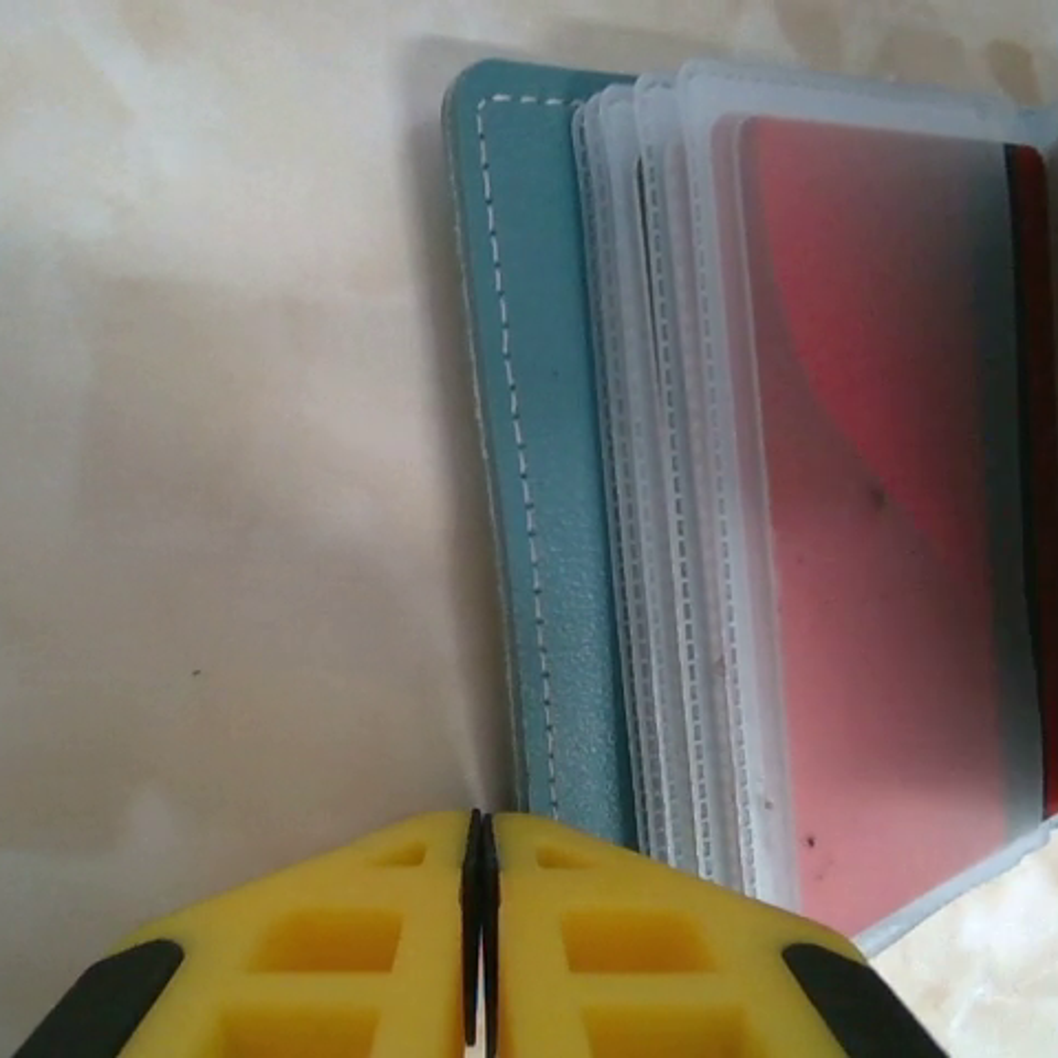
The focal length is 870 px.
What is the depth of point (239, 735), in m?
0.09
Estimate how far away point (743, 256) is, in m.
0.08
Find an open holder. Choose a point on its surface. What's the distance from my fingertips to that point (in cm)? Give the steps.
Where the fingertips would meet: pixel (484, 853), depth ~ 9.4 cm
Open holder: pixel (547, 439), depth ~ 8.3 cm
Ahead = object depth - fingertip depth = 8.3 - 9.4 = -1.1 cm
Right of the fingertips ~ 0.6 cm
Down from the fingertips ~ -4.3 cm
Straight-line distance = sqrt(ahead**2 + right**2 + down**2) = sqrt((-1.1)**2 + 0.6**2 + (-4.3)**2) = 4.5 cm
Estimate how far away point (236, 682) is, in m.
0.09
